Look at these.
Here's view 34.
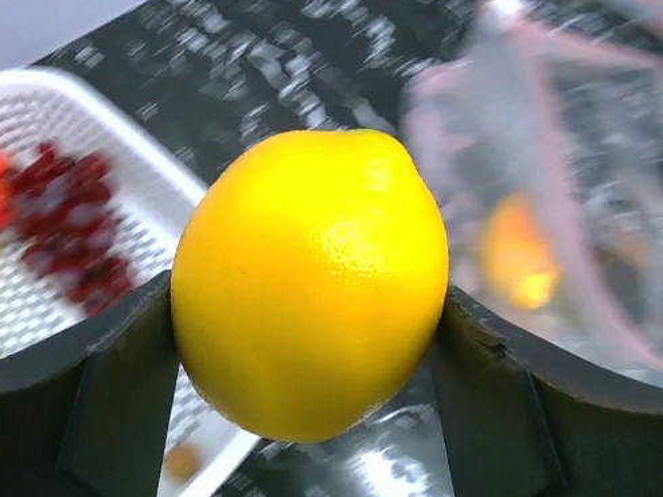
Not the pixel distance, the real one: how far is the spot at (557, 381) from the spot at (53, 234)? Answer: 16 inches
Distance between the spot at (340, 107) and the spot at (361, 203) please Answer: 17 inches
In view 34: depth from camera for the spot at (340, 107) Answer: 21 inches
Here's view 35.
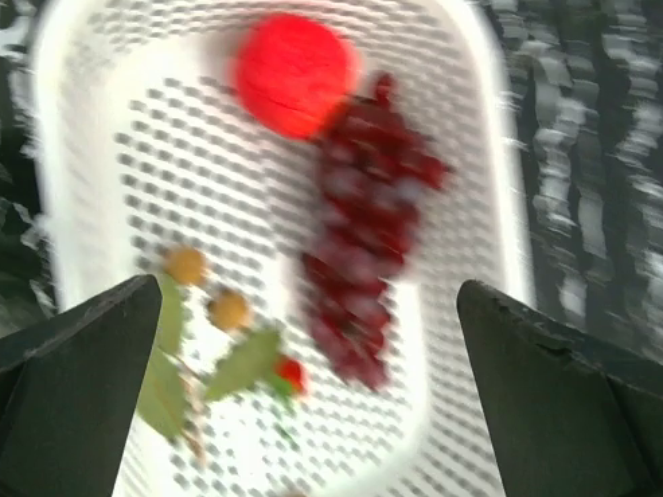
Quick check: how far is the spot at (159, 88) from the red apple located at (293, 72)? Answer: 3 inches
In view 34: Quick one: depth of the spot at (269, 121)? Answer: 20 inches
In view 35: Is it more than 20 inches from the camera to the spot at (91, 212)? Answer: nope
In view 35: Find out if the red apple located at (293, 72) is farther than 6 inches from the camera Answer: yep
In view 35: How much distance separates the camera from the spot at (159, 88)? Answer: 12 inches
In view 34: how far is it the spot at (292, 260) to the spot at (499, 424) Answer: 2 inches
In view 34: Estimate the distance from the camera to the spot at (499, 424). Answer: 4 inches
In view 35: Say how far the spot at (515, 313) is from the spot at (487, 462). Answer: 10 inches
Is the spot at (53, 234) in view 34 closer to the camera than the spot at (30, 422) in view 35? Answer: nope
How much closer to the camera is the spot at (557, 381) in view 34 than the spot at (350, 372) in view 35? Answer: 10 inches
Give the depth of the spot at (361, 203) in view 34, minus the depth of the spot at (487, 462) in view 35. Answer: -9 inches
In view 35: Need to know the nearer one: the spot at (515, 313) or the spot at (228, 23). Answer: the spot at (515, 313)
